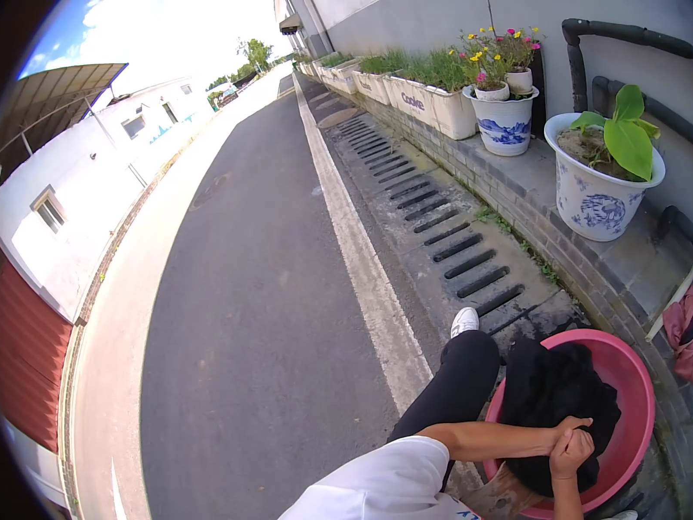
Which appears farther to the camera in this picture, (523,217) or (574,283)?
(523,217)

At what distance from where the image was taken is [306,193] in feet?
5.949

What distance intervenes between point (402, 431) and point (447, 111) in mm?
1187

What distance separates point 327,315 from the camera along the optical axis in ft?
3.542

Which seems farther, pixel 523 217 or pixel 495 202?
pixel 495 202

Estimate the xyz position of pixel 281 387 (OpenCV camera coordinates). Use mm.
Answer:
(-273, 503, 954)

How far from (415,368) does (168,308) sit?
181.8 centimetres

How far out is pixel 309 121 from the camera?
2.956m

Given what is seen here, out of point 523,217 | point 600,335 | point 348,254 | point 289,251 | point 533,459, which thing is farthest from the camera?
point 289,251

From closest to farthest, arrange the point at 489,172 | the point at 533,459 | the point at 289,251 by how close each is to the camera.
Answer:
1. the point at 533,459
2. the point at 489,172
3. the point at 289,251

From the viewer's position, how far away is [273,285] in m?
1.331

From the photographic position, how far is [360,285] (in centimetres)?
111.9

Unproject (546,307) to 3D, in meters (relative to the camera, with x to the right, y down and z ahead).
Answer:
(0.681, 0.164, 0.715)

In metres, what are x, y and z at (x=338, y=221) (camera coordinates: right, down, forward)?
(-0.046, -0.211, 1.447)

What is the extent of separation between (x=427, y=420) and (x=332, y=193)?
146.0cm

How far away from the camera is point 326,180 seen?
178.2 centimetres

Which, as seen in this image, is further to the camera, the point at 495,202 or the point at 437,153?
the point at 437,153

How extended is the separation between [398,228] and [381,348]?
0.578 meters

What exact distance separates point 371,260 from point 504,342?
0.663 m

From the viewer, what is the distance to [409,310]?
37.43 inches

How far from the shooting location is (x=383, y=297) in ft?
3.367

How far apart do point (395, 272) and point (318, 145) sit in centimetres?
168.4

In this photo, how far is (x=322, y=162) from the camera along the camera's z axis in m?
1.993
